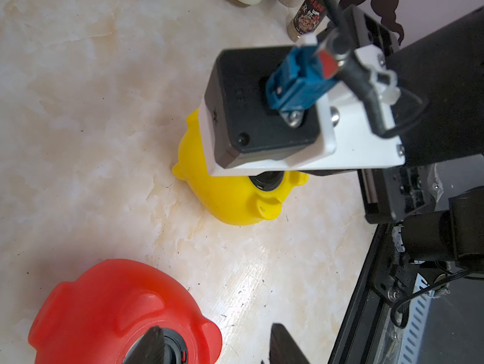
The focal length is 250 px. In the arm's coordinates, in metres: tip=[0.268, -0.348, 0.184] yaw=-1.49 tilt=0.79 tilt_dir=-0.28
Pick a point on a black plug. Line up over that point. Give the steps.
Black plug: at (178, 356)
Where the gripper would land: (175, 311)
Error right in the picture ≈ 0.004 m
Error up in the picture ≈ -0.026 m
Picture right, in the arm's axes = (cos(yaw), sin(yaw)) = (cos(-1.49), sin(-1.49)) = (0.081, -0.997)
Picture up, in the arm's axes = (-sin(yaw), cos(yaw)) = (0.997, 0.081)
Move = error right × picture right + error up × picture up = 0.004 × (0.081, -0.997) + (-0.026) × (0.997, 0.081) = (-0.026, -0.006) m
Target = tip + move = (0.268, -0.348) + (-0.026, -0.006) = (0.242, -0.354) m
Distance to move = √((-0.026)² + (-0.006)²) = 0.027 m
Lined up before moving (within 0.02 m)? 0.027 ≥ 0.02, so no
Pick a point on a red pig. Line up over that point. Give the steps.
Red pig: at (102, 333)
Where the gripper would land: (175, 311)
Error right in the picture ≈ -0.044 m
Error up in the picture ≈ -0.007 m
Picture right, in the arm's axes = (cos(yaw), sin(yaw)) = (cos(-1.49), sin(-1.49)) = (0.081, -0.997)
Picture up, in the arm's axes = (-sin(yaw), cos(yaw)) = (0.997, 0.081)
Move = error right × picture right + error up × picture up = -0.044 × (0.081, -0.997) + (-0.007) × (0.997, 0.081) = (-0.011, 0.043) m
Target = tip + move = (0.268, -0.348) + (-0.011, 0.043) = (0.257, -0.305) m
Distance to move = √((-0.011)² + 0.043²) = 0.044 m
Lined up before moving (within 0.02 m)? 0.044 ≥ 0.02, so no
